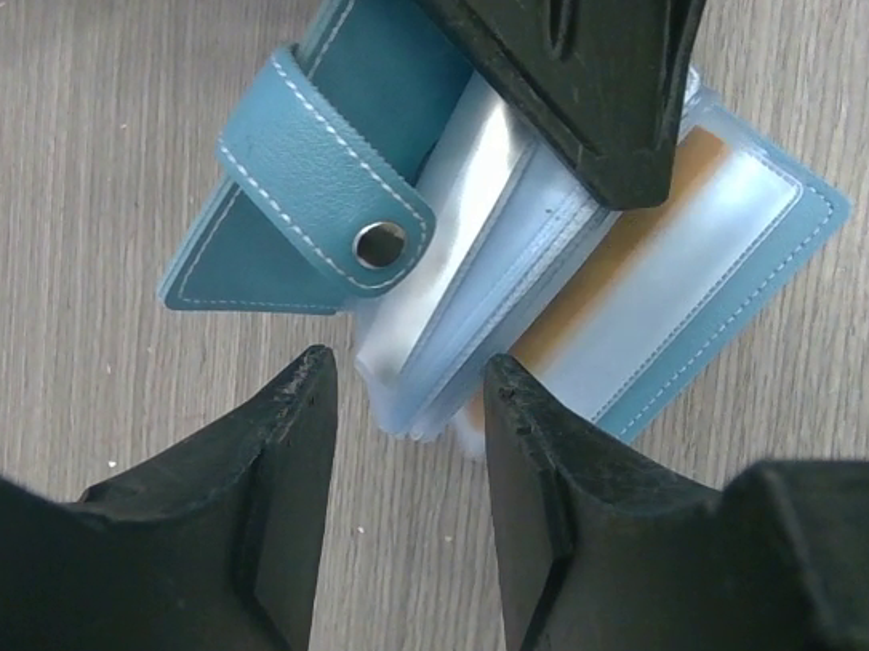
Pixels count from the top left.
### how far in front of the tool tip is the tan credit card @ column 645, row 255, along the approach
0.01 meters

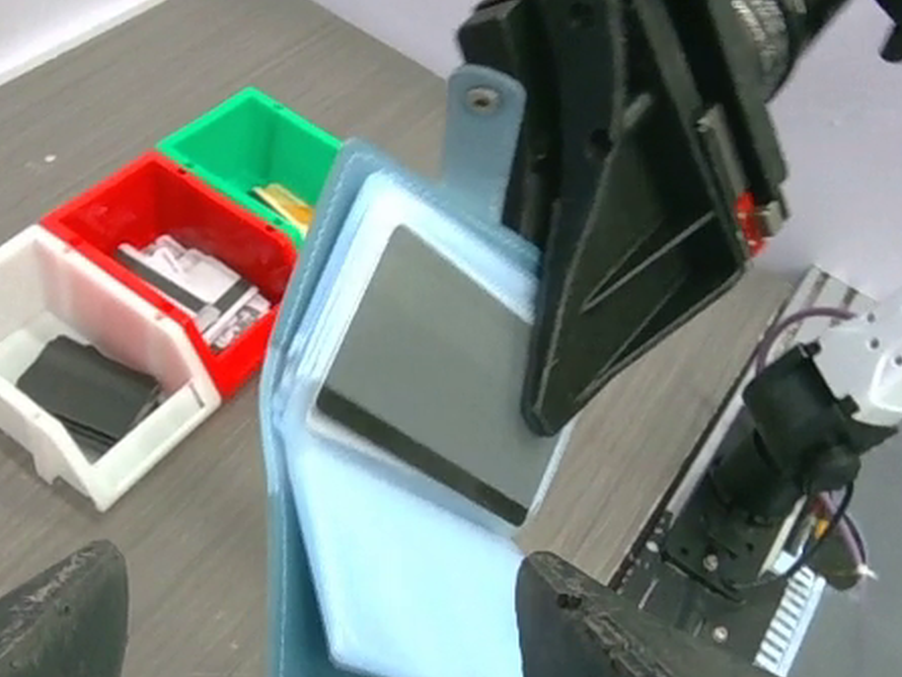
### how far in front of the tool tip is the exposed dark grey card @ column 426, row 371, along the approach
0.09 meters

